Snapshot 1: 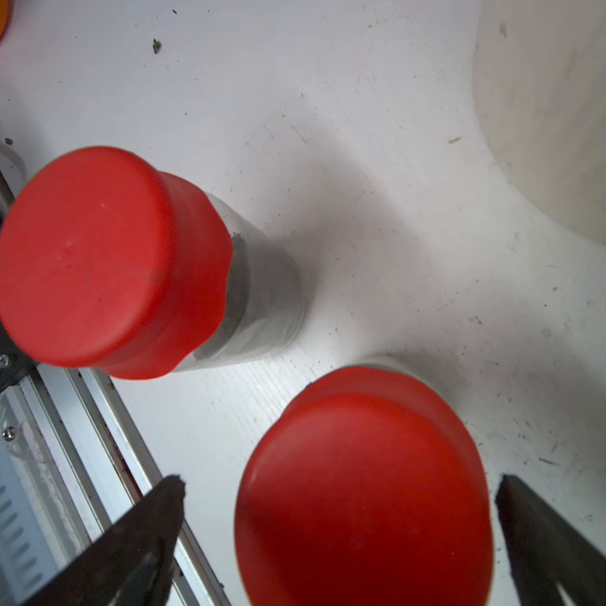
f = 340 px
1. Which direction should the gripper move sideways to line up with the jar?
Left.
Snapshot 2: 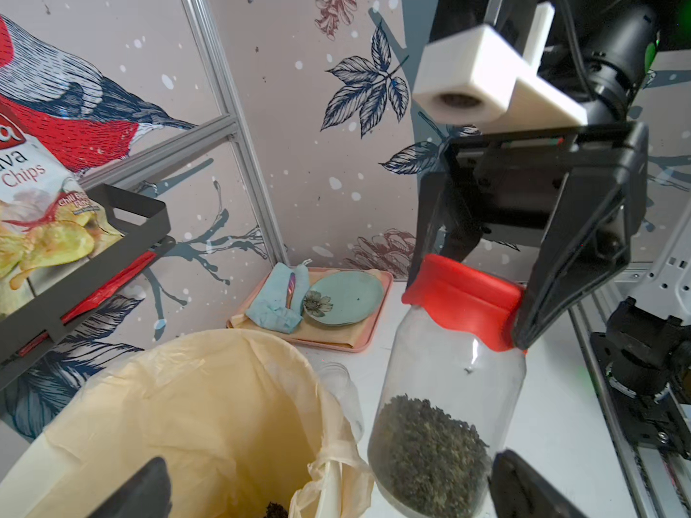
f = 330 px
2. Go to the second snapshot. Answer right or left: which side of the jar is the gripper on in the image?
Left.
